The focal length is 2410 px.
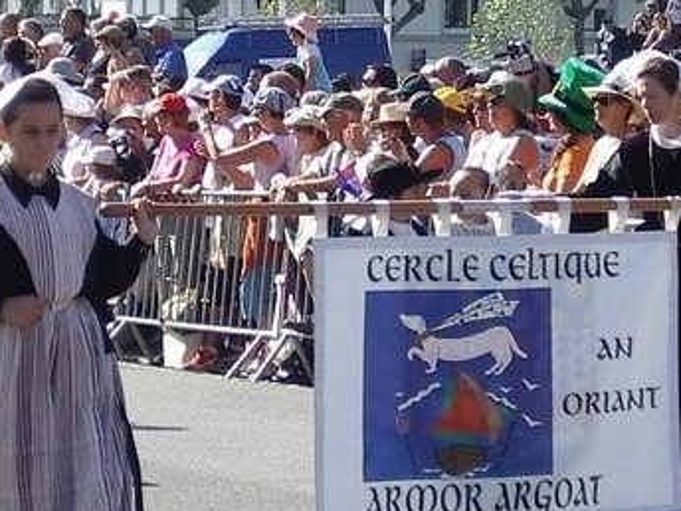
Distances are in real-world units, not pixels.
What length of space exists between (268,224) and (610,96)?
6.28 metres

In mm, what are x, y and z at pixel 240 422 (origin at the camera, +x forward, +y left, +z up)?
(14084, 583, -974)

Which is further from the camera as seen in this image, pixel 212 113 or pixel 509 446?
pixel 212 113

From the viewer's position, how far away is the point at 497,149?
14322 mm

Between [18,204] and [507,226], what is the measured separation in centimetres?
199

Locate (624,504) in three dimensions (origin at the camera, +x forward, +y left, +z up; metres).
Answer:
(8.34, -0.97, -0.85)

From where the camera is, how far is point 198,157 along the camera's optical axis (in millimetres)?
17459

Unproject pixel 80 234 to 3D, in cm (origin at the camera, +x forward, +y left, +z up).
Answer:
(759, 82, 7)

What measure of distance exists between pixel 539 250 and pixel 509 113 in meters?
5.94

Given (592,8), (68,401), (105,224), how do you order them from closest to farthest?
(68,401) < (105,224) < (592,8)

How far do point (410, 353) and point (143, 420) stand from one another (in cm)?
646

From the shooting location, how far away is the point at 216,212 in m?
7.83

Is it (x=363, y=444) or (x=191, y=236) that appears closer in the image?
(x=363, y=444)

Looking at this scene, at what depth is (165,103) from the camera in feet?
57.6

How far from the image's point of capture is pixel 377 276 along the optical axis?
7803 millimetres

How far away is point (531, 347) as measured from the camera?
8.11 meters

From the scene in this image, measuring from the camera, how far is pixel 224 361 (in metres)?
17.1

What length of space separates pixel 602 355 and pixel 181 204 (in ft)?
5.55

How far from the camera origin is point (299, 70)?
66.0ft

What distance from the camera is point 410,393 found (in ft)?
25.8

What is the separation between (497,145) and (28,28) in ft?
35.5

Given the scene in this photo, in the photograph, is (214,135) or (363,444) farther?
(214,135)

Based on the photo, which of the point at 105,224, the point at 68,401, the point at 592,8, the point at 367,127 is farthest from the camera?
the point at 592,8
